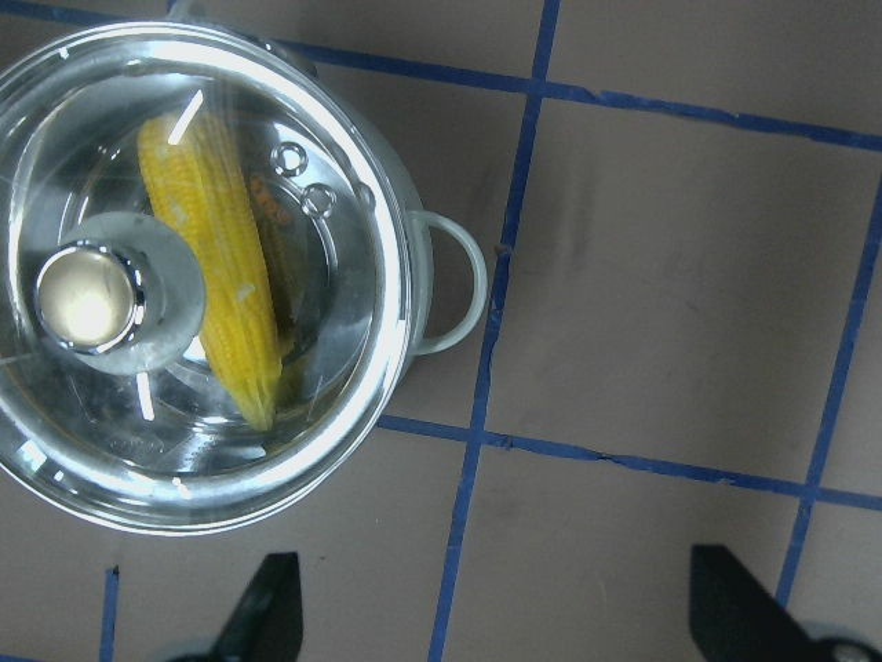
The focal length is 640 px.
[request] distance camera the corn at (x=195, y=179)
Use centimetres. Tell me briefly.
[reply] Depth: 34.1 cm.
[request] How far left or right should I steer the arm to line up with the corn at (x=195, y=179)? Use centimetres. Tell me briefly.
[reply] Roughly 14.5 cm left for the corn at (x=195, y=179).
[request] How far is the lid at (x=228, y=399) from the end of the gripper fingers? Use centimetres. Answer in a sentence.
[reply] The gap is 26.9 cm.
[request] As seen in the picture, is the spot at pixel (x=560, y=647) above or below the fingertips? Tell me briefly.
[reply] The spot at pixel (x=560, y=647) appears below the fingertips in the picture.
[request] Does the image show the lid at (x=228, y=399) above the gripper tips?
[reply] Yes.
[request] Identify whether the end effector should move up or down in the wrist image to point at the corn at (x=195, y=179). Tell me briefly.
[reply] Up, in the camera frame.
